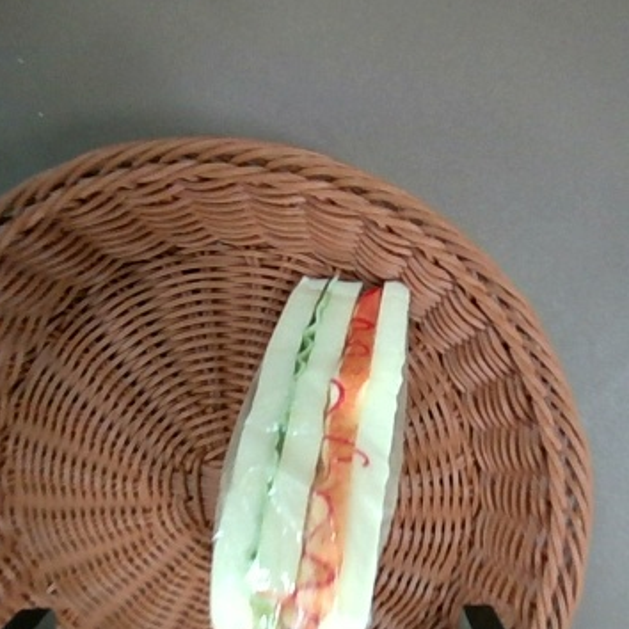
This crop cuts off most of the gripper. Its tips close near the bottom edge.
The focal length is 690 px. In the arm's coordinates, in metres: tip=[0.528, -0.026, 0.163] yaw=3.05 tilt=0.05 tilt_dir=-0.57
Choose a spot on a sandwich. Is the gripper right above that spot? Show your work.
Sandwich: pixel (315, 461)
Spot straight below the gripper: (316, 534)
Error right in the picture ≈ -0.001 m
Error up in the picture ≈ 0.019 m
Picture right, in the arm's axes = (cos(yaw), sin(yaw)) = (cos(3.05), sin(3.05)) = (-0.996, 0.091)
Picture up, in the arm's axes = (-sin(yaw), cos(yaw)) = (-0.091, -0.996)
Move = error right * picture right + error up * picture up = -0.001 * (-0.996, 0.091) + 0.019 * (-0.091, -0.996) = (-0.001, -0.019) m
Goal = tip + move = (0.528, -0.026) + (-0.001, -0.019) = (0.527, -0.045) m
Distance to move = sqrt((-0.001)^2 + (-0.019)^2) = 0.019 m
Lined up (within 0.02 m)? 0.019 < 0.02, so yes
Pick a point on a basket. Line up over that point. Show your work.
Basket: pixel (7, 402)
Spot straight below the gripper: (316, 534)
Error right in the picture ≈ -0.146 m
Error up in the picture ≈ 0.027 m
Picture right, in the arm's axes = (cos(yaw), sin(yaw)) = (cos(3.05), sin(3.05)) = (-0.996, 0.091)
Picture up, in the arm's axes = (-sin(yaw), cos(yaw)) = (-0.091, -0.996)
Move = error right * picture right + error up * picture up = -0.146 * (-0.996, 0.091) + 0.027 * (-0.091, -0.996) = (0.143, -0.040) m
Goal = tip + move = (0.528, -0.026) + (0.143, -0.040) = (0.671, -0.066) m
Distance to move = sqrt(0.143^2 + (-0.040)^2) = 0.148 m
Lined up before the move (within 0.02 m)? 0.148 >= 0.02, so no
